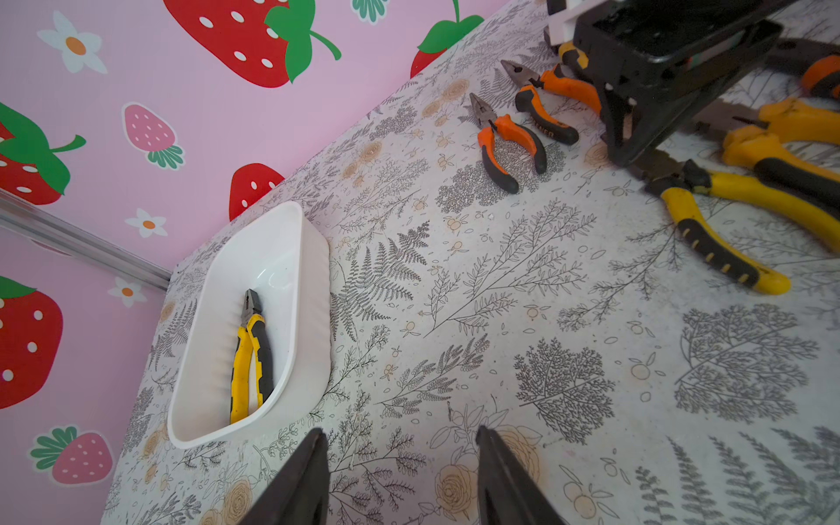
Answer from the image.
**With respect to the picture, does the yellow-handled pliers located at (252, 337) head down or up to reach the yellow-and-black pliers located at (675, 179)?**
Up.

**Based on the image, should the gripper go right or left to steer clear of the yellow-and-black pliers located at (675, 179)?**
Left.

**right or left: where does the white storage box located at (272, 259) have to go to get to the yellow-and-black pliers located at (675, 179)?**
Right.

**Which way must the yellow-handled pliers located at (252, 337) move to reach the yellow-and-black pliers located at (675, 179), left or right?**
Right.

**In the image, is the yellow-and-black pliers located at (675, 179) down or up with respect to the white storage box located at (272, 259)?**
Up.

